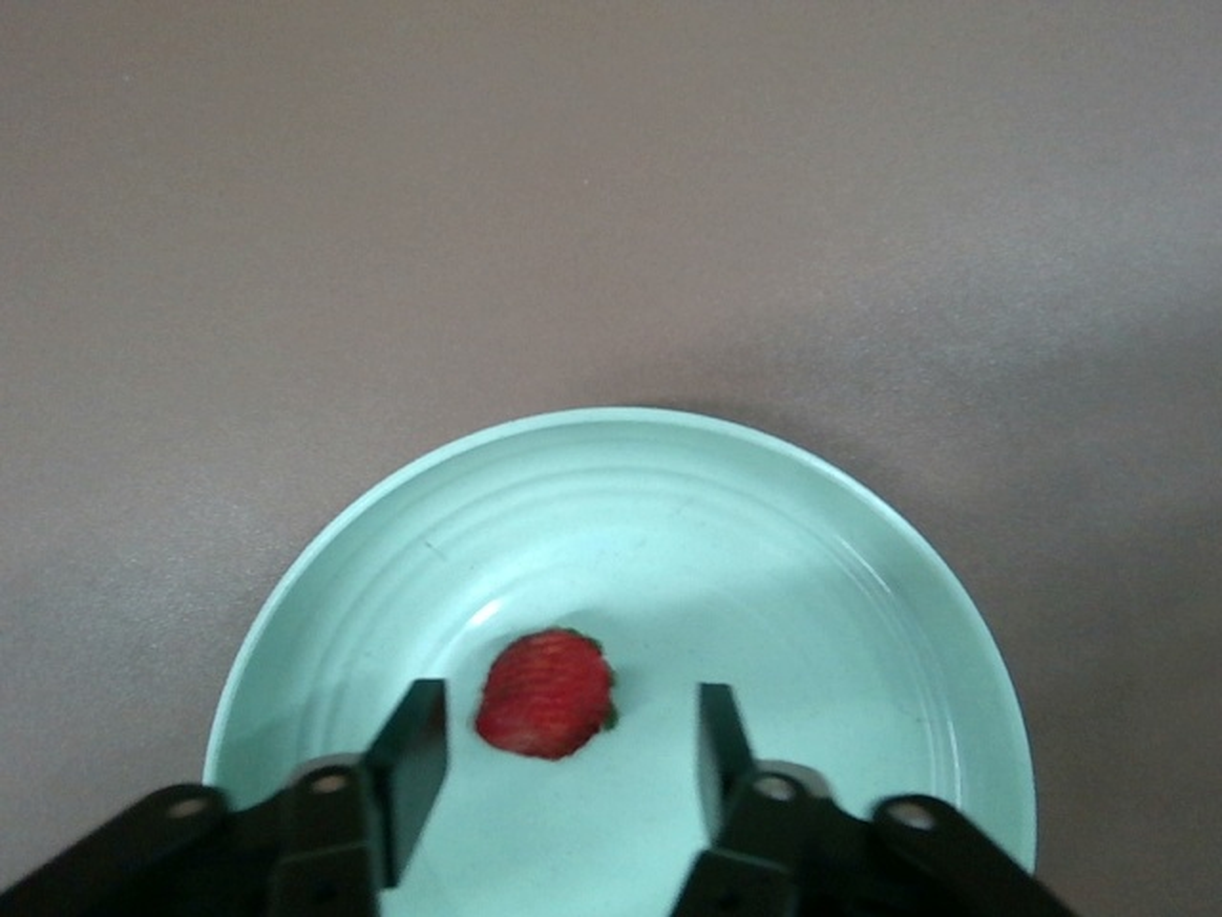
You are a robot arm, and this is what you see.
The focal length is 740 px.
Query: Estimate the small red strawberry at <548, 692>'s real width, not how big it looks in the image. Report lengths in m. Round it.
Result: 0.03 m.
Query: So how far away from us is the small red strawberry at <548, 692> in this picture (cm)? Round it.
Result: 17 cm.
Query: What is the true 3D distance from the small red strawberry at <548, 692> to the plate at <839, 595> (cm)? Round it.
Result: 8 cm.
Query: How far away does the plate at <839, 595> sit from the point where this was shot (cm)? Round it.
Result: 19 cm.
